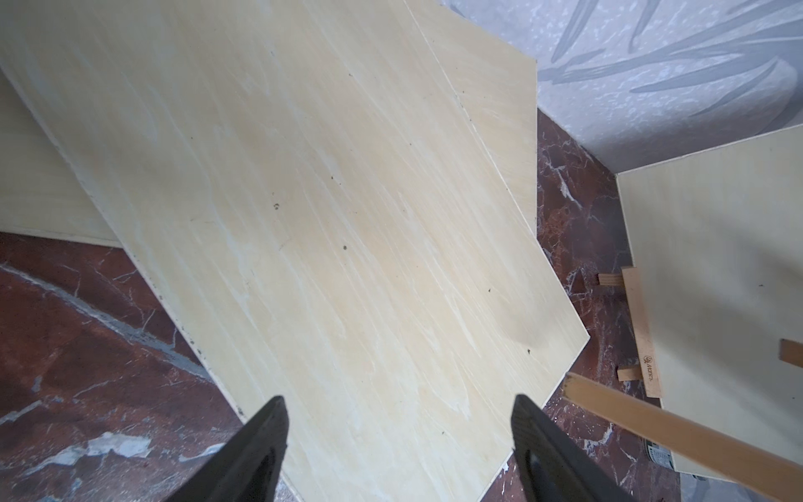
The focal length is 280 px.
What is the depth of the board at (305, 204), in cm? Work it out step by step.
Physical span ≈ 30.1 cm
Edge pixels: (163, 302), (460, 100)
Apparent span = sqrt((460 - 163)^2 + (302 - 100)^2) = 359 px
Depth = focal length * physical span / apparent span = 280 * 30.1 / 359 = 23.5 cm
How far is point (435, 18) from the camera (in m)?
0.309
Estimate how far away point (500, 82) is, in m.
0.340
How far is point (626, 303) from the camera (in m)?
0.532
